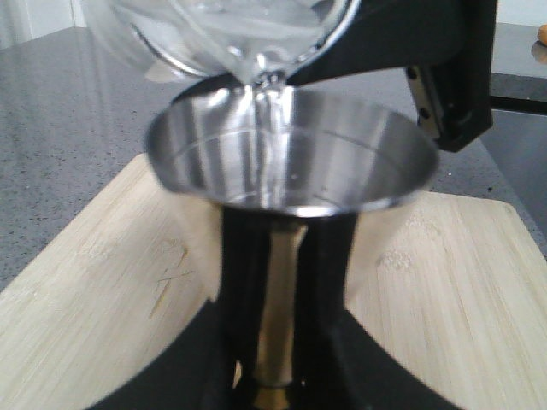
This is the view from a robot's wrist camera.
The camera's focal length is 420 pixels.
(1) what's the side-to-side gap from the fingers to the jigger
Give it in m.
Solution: right: 0.004 m
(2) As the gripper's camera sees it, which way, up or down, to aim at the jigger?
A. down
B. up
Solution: B. up
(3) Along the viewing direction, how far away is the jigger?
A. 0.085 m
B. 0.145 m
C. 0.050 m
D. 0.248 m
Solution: A. 0.085 m
